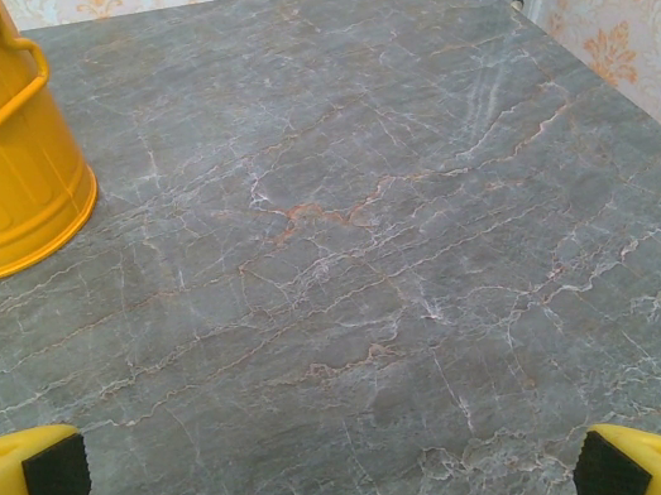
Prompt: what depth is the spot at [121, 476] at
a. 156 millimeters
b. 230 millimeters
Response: a

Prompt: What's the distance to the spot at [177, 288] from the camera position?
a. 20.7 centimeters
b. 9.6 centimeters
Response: a

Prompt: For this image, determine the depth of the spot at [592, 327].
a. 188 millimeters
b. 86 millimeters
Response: a

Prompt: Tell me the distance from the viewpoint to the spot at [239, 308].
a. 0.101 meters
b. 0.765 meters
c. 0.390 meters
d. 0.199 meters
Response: d

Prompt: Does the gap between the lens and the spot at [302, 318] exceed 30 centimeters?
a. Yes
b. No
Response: b

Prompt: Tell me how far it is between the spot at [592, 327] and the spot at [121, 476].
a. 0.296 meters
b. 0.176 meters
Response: b

